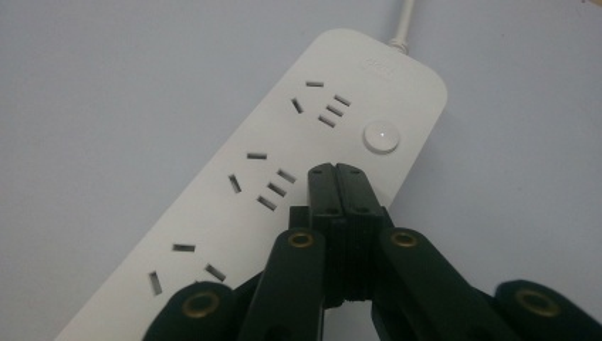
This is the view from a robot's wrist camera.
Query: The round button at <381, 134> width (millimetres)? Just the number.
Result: 14
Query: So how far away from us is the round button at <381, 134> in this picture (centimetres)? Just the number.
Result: 12.3
